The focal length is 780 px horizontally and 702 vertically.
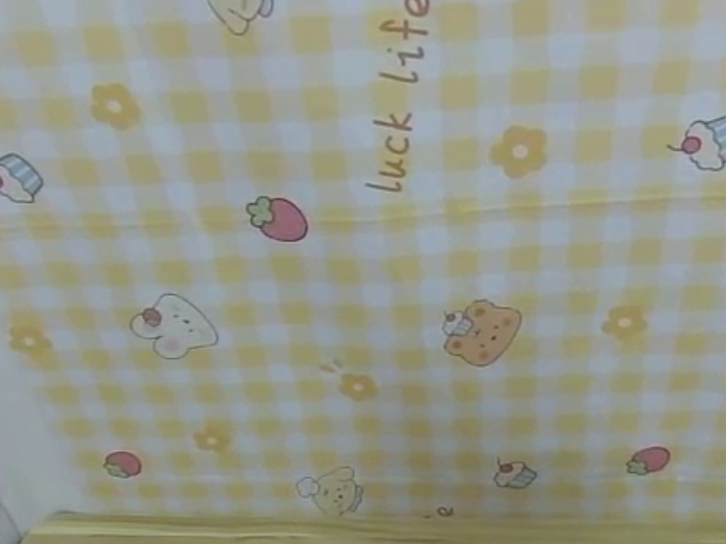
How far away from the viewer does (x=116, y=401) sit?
715 millimetres

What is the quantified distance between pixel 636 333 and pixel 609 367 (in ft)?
0.138

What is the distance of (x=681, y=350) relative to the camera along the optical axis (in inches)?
25.20

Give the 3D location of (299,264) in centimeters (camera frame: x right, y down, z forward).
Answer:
(-4.9, -0.5, 62.5)

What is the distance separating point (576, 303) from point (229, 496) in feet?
1.330

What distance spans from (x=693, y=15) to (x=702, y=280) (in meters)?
0.211

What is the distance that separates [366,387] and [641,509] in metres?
0.303

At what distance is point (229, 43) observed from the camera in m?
0.541

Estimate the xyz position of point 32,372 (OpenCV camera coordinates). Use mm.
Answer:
(-297, 101, 707)

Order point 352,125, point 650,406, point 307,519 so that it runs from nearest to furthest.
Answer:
point 352,125 < point 650,406 < point 307,519

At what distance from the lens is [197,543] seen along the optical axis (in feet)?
2.467

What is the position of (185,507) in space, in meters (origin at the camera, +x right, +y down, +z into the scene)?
(-0.183, 0.267, 0.779)

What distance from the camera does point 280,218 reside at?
604 millimetres

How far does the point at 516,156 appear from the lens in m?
0.571

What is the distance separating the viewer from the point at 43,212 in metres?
0.628

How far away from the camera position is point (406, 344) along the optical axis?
657mm

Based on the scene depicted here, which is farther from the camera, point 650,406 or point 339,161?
point 650,406

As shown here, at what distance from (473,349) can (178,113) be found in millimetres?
301

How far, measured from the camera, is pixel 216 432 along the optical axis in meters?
0.733

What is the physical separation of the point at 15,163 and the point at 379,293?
289mm

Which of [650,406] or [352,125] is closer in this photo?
[352,125]

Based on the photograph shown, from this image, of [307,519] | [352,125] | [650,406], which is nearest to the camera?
[352,125]
